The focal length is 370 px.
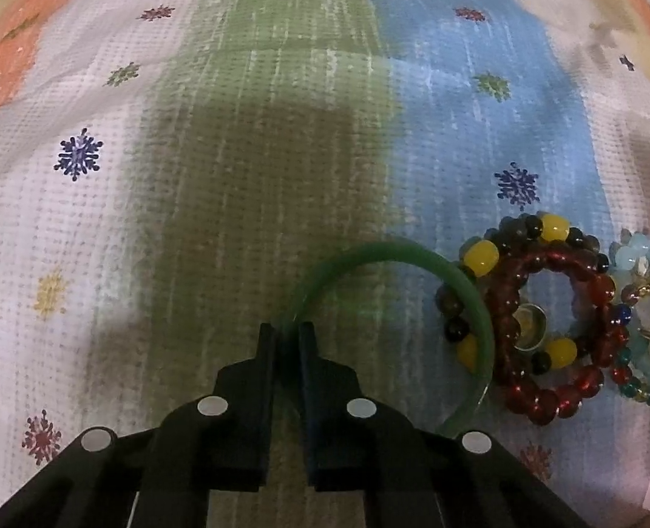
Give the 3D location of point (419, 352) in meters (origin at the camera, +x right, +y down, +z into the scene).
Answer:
(0.033, 0.030, 0.122)

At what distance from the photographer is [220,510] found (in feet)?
0.32

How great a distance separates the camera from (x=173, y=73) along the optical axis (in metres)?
0.14

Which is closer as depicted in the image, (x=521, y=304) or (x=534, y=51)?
(x=521, y=304)

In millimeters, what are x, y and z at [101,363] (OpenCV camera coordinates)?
(-75, 35, 108)

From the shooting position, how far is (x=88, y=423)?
0.333ft

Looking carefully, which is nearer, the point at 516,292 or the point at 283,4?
the point at 516,292

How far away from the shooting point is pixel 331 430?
2.89 inches

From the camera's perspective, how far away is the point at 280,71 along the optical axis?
0.15m

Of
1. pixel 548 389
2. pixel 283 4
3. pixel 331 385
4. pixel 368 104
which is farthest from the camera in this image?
pixel 283 4

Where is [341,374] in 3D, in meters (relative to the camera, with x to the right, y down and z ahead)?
(0.005, 0.028, 0.093)

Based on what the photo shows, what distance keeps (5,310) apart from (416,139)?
7.24 inches

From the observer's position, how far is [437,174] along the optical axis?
0.14 meters

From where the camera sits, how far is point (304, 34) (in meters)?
0.16

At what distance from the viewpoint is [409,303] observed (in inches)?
4.99

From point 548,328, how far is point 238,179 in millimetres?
134

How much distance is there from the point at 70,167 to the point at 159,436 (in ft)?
0.40

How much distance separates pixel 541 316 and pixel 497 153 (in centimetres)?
7.1

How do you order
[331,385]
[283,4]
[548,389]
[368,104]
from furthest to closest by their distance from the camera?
1. [283,4]
2. [368,104]
3. [548,389]
4. [331,385]

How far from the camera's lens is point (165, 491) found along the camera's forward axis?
0.05 meters

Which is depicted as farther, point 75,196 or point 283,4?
point 283,4

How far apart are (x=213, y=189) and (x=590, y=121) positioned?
196 millimetres

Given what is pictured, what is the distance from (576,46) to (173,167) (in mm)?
260
